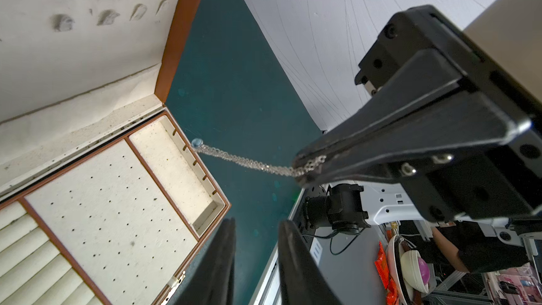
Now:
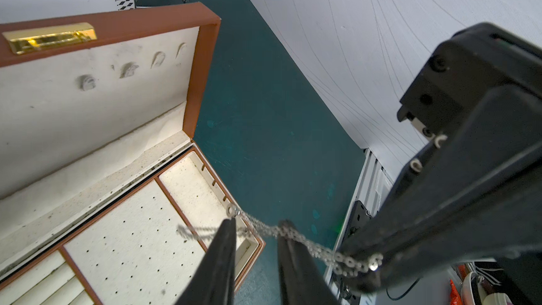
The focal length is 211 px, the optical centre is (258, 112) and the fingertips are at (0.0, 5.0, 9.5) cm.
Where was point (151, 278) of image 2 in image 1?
[120, 231]
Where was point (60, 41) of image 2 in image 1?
out of view
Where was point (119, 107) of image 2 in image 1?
[93, 57]
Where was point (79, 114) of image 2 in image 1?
[50, 57]
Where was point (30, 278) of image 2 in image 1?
out of view
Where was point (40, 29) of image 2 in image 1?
out of view
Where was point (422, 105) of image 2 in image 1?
[374, 69]
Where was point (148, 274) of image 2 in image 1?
[117, 227]
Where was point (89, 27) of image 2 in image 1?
out of view
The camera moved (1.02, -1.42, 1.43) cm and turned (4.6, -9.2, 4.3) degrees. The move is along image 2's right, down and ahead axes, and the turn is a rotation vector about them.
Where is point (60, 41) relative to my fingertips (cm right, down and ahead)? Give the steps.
Match in image 1: out of view, so can't triangulate
Depth ≈ 10.0 cm
Right of the camera ≈ -9.5 cm
Down from the camera ≈ -3.1 cm
From the fingertips = (right, down, depth) - fingertips = (-9.5, -3.1, 10.0) - (0.0, 5.0, 9.5) = (-9.5, -8.1, 0.5) cm
Between the fingers? no
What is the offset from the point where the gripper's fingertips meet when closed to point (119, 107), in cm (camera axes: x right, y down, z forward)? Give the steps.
Match in image 1: (93, 57)
Lens distortion: small
With the camera's turn undone = (93, 57) rotated by (-4.6, 9.2, -4.3) degrees = (141, 89)
Disparity in x = 141 - 119 = 22 px
Pixels from centre = 141 - 258 = -117 px
Depth = (focal length × move right - pixels from centre × move ahead) / disparity = (211 × 1.02 - (-117) × 1.43) / 22 = (215.22 - (-167.31)) / 22 = 382.53 / 22 = 17.4 cm
Right of the camera = (x - centre x) × depth / focal length = (119 - 258) × 17.4 / 211 = -11.5 cm
Down from the camera = (y - centre y) × depth / focal length = (107 - 112) × 17.4 / 211 = -0.4 cm
From the fingertips = (right, down, depth) - fingertips = (-11.5, -0.4, 17.4) - (0.0, 5.0, 9.5) = (-11.5, -5.4, 7.9) cm
Between the fingers? no
